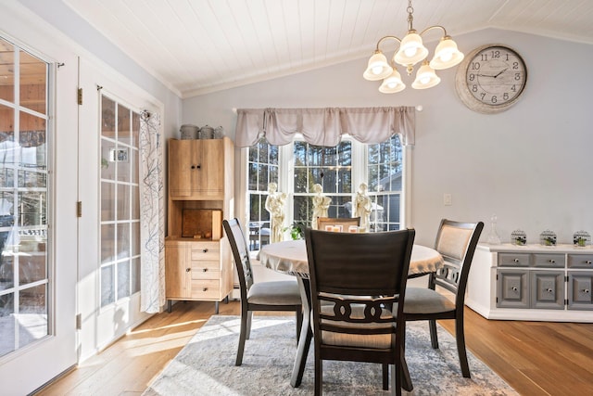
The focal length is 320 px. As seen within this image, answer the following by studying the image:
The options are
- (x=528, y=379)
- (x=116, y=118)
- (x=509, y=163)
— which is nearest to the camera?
(x=528, y=379)

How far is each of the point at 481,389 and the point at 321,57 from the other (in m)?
3.18

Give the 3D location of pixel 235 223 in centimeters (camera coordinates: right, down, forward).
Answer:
(-44, 19, 231)

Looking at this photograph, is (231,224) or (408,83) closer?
(231,224)

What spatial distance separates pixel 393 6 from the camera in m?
2.74

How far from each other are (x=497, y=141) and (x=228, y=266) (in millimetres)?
3200

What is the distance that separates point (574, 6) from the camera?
2934 mm

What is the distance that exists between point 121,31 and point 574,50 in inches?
174

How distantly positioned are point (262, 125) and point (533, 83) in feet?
9.72

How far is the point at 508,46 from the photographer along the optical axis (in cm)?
348

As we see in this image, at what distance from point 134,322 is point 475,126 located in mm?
3904

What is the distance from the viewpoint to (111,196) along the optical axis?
8.23 feet

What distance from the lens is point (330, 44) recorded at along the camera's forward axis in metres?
3.23

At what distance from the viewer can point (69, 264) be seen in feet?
6.64

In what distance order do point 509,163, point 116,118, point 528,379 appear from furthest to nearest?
point 509,163, point 116,118, point 528,379

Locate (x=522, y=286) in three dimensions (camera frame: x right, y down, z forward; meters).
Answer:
(2.12, 0.83, 3.01)

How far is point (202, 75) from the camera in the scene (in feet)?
11.0

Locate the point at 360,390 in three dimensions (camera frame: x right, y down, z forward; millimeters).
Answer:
(368, 1101, 1832)

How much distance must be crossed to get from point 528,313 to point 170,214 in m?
3.59

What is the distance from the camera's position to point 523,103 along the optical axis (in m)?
3.47

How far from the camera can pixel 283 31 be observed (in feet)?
9.27

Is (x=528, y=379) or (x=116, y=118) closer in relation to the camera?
(x=528, y=379)

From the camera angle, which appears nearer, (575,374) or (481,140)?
(575,374)
